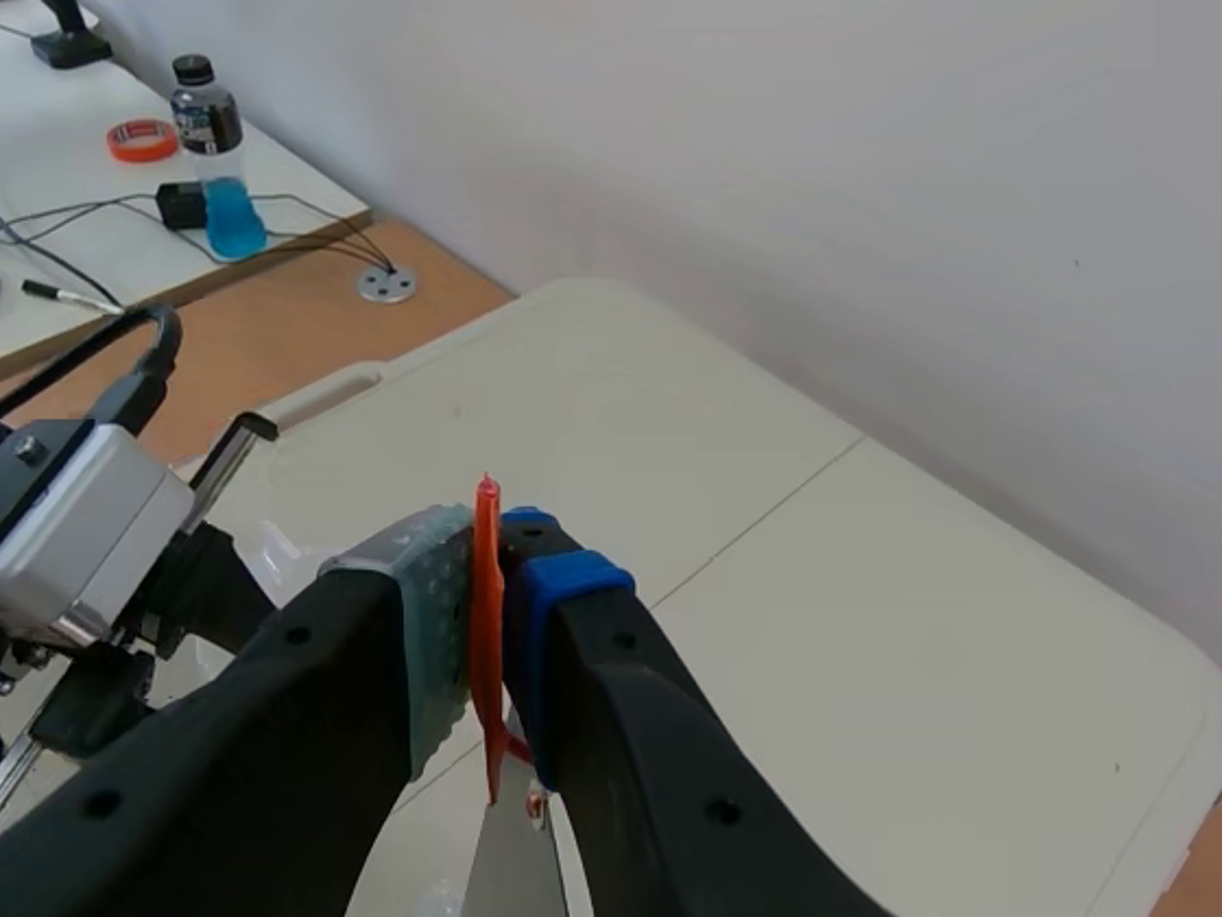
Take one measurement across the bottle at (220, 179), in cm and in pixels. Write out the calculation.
Physical size ≈ 22.5 cm
Edge pixels: (193, 55), (238, 256)
Size in the image = √((238 - 193)² + (256 - 55)²) = 206 px
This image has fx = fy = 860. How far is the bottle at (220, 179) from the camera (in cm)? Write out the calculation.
Depth = focal length × physical size / size in the image = 860 × 22.5 / 206 = 93.9 cm
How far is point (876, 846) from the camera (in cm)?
41.1
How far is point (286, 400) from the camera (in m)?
0.603
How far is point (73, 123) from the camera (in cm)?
124.6
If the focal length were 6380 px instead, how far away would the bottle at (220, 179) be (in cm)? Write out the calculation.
Depth = focal length × physical size / size in the image = 6380 × 22.5 / 206 = 696.8 cm
